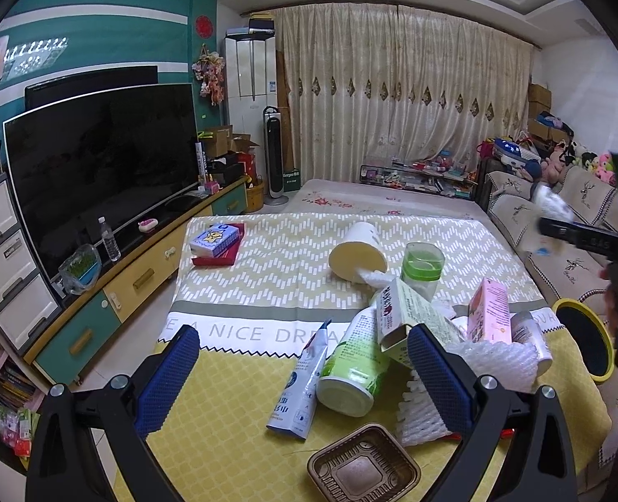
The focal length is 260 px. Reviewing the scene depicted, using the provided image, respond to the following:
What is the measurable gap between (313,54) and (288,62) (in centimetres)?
30.6

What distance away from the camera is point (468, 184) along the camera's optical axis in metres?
2.24

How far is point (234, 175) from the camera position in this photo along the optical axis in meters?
2.01

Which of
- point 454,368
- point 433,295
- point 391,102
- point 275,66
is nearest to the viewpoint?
point 454,368

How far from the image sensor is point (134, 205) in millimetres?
1313

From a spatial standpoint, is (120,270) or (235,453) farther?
(120,270)

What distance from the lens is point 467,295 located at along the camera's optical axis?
12.97 inches

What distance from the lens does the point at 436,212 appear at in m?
1.93

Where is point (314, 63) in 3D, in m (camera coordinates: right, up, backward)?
(0.079, 2.056, -2.233)

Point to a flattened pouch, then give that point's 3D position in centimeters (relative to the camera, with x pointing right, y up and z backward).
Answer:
(302,395), at (-0.5, -12.5, -19.6)

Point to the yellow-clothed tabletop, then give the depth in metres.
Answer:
[227,432], 0.177 metres

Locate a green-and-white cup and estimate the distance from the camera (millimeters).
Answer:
[356, 370], 182 millimeters

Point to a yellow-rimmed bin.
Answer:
(583,342)

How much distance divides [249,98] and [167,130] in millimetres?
1027

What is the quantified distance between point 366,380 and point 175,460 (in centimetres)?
18.4

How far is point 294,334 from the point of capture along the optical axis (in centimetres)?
28.3

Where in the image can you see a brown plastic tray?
(364,473)

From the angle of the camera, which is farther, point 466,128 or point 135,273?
point 466,128

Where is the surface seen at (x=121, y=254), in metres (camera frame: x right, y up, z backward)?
(-0.942, -0.009, -1.034)

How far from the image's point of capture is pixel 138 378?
0.06 m

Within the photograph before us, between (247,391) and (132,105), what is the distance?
1689 millimetres

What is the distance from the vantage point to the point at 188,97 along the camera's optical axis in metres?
1.53
